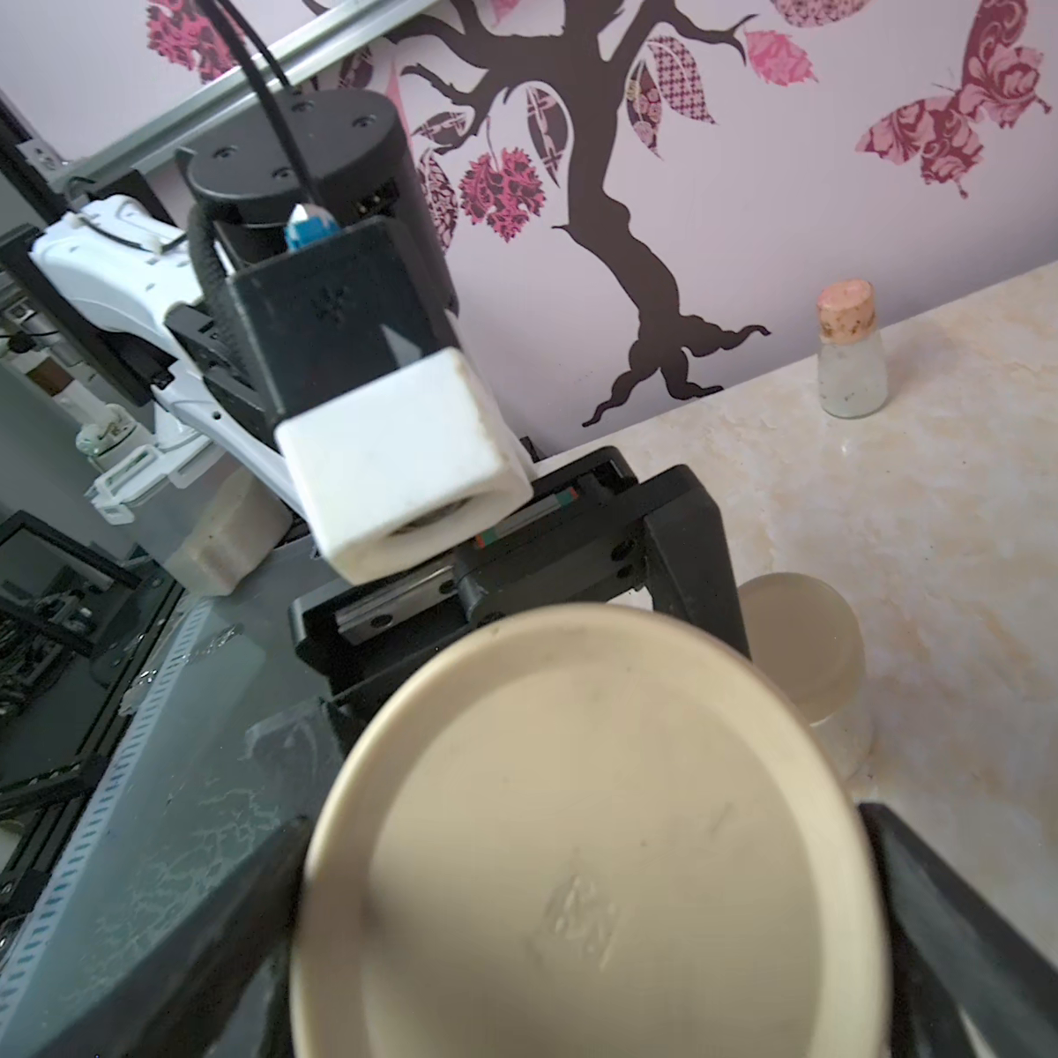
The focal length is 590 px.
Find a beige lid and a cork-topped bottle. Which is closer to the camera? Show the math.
Beige lid: pixel (591, 875), depth ~ 8.1 cm
Cork-topped bottle: pixel (850, 358), depth ~ 55.4 cm
Depths: 8.1 < 55.4
Answer: beige lid
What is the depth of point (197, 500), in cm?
74.9
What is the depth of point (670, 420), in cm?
70.0
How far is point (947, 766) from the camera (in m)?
0.362
